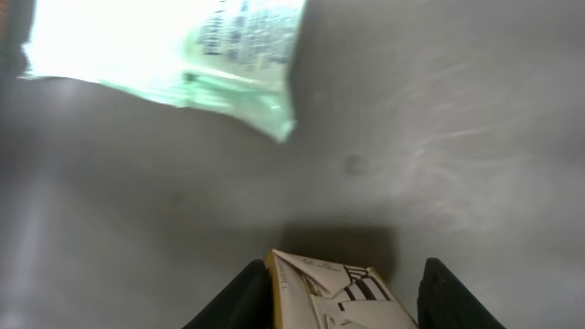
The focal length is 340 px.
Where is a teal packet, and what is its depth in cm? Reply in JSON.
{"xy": [164, 34], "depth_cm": 9.9}
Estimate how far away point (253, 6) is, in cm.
10.0
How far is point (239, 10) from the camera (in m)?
0.100
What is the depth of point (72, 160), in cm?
12.1
